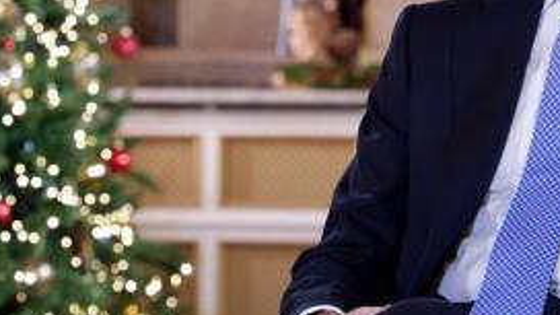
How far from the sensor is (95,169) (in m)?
10.3

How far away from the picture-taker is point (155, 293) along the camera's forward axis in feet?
34.6

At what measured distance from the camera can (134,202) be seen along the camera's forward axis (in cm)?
1045

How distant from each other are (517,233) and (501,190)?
16 cm

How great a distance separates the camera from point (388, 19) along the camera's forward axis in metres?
14.7

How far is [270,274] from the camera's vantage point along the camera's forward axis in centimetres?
1162

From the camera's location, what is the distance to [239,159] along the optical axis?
1161cm

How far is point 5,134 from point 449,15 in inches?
182

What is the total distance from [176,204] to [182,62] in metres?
3.08

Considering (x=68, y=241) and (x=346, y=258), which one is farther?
(x=68, y=241)

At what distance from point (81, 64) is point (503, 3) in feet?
16.1

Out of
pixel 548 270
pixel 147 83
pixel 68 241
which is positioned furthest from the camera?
pixel 147 83

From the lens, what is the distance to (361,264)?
17.1ft

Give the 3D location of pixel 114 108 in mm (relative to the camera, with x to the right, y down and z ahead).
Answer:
(-407, -121, 10448)

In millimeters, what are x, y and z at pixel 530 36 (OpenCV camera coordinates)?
(309, -150, 5241)

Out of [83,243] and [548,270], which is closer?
[548,270]

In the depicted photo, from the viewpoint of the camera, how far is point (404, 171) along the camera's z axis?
207 inches

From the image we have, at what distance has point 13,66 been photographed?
31.9ft

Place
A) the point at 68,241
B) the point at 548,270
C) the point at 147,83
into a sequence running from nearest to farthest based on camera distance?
1. the point at 548,270
2. the point at 68,241
3. the point at 147,83

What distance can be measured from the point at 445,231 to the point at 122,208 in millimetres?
5348

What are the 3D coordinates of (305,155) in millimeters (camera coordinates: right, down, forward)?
(70, -6, 11565)

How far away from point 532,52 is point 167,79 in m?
9.40

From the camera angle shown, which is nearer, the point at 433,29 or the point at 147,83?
the point at 433,29
